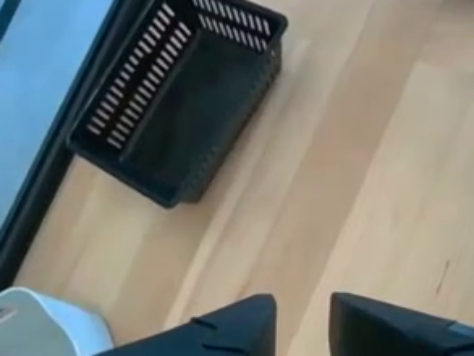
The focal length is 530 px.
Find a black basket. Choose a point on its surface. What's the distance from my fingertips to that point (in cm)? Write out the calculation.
Where the fingertips would meet: at (300, 327), depth ≈ 11.0 cm
Black basket: at (194, 68), depth ≈ 43.6 cm
Ahead = object depth - fingertip depth = 43.6 - 11.0 = 32.6 cm
Right of the fingertips ≈ -5.8 cm
Down from the fingertips ≈ -15.8 cm
Total distance = sqrt(ahead^2 + right^2 + down^2) = sqrt(32.6^2 + (-5.8)^2 + (-15.8)^2) = 36.7 cm
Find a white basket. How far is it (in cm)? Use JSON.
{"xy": [44, 334], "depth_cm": 38.8}
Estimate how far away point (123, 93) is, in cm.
41.3
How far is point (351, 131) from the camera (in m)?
0.38
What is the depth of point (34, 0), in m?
1.53
